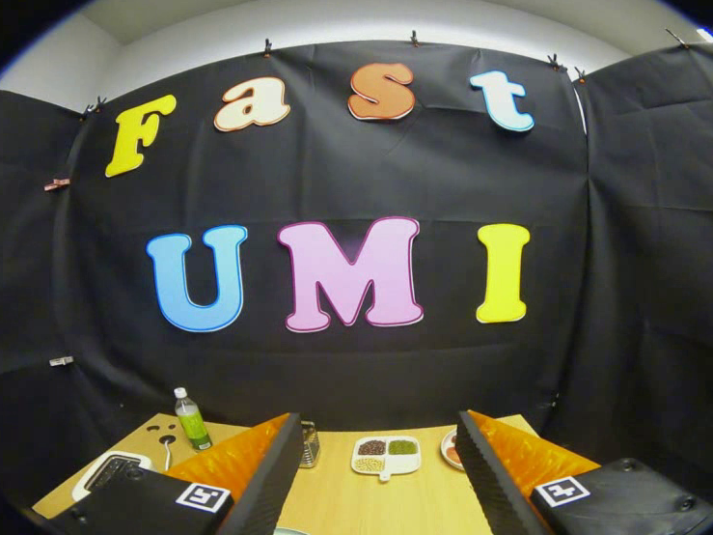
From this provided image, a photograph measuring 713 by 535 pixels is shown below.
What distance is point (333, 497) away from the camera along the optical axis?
0.475m

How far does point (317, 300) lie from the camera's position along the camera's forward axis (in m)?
0.808

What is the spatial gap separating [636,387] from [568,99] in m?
1.161

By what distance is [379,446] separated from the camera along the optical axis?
64.4 centimetres

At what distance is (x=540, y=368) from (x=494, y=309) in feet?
0.968

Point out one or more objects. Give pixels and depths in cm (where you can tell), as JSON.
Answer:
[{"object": "wooden table", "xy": [373, 521], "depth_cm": 39.2}, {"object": "white toaster", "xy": [113, 467]}, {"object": "divided white dish", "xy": [386, 455], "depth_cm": 60.4}, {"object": "green bottle", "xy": [193, 420], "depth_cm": 61.9}]

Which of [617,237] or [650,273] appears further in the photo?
[617,237]

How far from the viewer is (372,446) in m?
0.648

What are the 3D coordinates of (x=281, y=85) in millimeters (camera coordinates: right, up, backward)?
(-243, 648, -807)

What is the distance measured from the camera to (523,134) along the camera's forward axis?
81.4 cm

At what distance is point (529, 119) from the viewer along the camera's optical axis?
81.5 cm

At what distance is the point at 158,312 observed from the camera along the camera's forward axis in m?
0.823

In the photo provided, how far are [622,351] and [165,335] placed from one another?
1405 mm

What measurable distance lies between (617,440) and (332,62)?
1.658 meters

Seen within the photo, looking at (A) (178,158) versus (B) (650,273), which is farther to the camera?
(A) (178,158)

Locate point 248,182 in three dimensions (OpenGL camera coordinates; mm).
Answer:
(-299, 272, -810)

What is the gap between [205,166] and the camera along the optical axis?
81.1 centimetres
